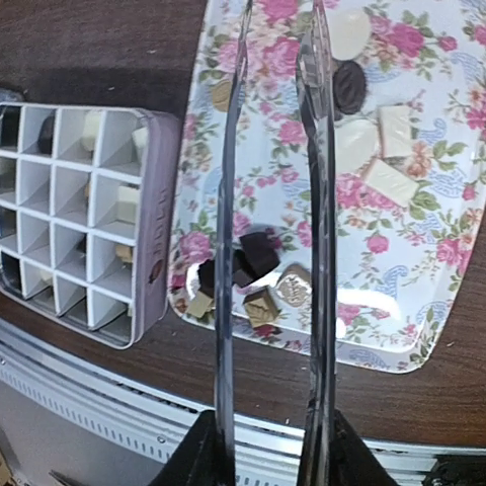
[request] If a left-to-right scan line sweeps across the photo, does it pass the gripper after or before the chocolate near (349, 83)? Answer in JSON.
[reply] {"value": "before"}
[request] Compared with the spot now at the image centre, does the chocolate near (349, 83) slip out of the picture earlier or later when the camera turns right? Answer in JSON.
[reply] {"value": "later"}
